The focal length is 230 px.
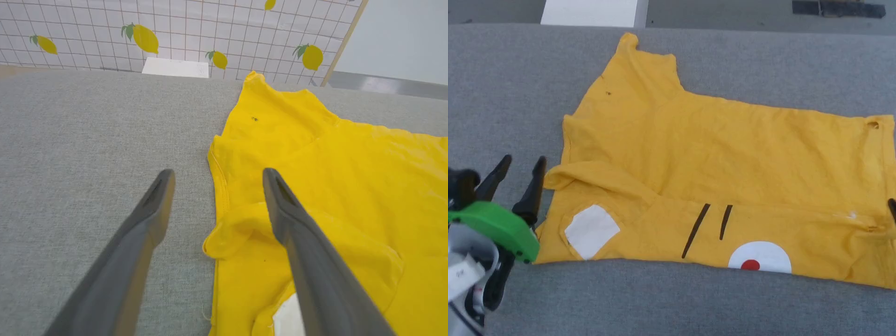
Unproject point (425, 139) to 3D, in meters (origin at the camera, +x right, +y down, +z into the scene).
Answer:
(0.262, -0.037, 0.300)

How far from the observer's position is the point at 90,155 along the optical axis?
213 millimetres

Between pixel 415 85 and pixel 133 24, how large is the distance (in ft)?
4.479

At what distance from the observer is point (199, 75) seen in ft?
2.435

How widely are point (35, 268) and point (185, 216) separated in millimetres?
112

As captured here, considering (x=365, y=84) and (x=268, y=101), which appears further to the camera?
(x=365, y=84)

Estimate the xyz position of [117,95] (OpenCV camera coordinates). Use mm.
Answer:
(-138, -94, 281)

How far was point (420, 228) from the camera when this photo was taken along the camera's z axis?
0.687 feet

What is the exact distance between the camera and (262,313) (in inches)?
5.75

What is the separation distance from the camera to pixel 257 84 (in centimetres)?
32.1

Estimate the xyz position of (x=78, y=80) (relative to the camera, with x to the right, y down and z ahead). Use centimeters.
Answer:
(-20.4, -12.3, 29.8)

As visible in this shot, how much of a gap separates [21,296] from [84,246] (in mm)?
47

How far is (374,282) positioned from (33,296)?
241 millimetres

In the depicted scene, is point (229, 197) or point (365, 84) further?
point (365, 84)

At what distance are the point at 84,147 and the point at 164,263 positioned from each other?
143 mm

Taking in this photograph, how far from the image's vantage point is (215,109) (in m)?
0.285

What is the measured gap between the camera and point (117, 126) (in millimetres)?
242

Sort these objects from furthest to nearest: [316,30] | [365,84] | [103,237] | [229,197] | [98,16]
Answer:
[365,84] → [316,30] → [98,16] → [229,197] → [103,237]

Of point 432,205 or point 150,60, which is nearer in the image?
point 432,205

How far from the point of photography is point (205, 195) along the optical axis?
0.661 feet

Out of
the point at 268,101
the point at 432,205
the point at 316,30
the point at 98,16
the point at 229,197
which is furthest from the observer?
the point at 316,30

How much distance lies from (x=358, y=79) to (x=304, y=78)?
1.370ft

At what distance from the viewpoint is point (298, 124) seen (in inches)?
10.89
